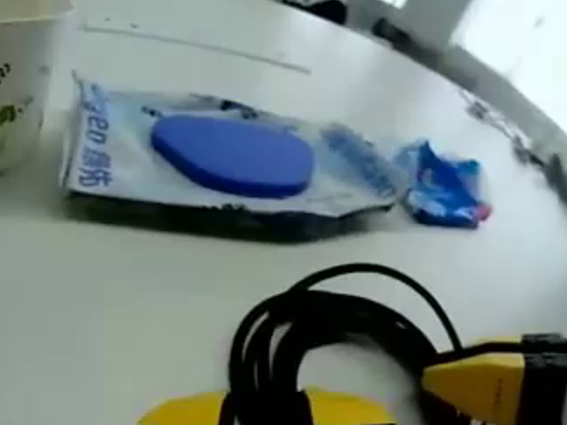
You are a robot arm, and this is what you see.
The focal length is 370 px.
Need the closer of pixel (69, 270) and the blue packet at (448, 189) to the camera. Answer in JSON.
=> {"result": "pixel (69, 270)"}
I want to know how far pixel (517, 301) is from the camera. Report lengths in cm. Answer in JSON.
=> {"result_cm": 27.0}
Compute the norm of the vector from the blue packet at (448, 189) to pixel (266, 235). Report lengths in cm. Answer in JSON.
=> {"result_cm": 22.6}
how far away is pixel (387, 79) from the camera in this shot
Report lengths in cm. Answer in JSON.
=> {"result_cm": 67.4}
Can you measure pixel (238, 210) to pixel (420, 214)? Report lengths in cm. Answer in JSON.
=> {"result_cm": 16.6}
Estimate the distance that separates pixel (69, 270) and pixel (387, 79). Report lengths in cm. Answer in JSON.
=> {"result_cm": 67.9}
